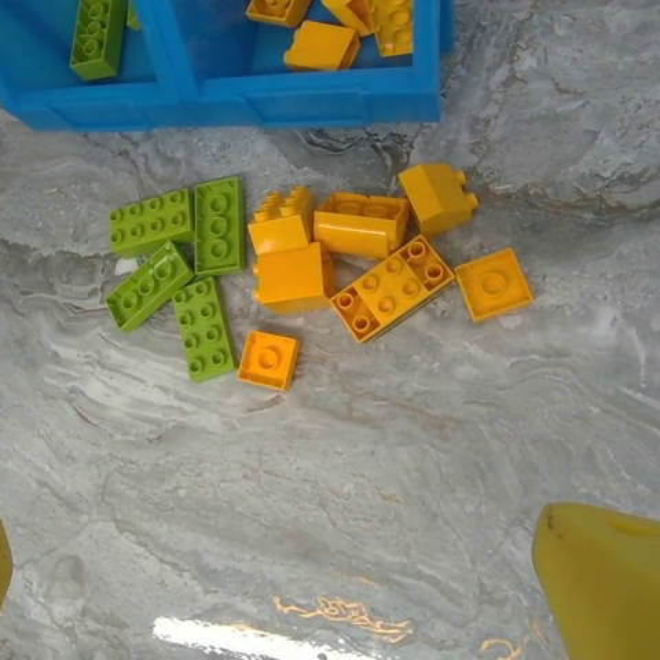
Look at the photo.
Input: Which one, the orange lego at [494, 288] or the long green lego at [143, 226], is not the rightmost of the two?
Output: the long green lego
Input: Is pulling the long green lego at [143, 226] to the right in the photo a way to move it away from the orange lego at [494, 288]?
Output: no
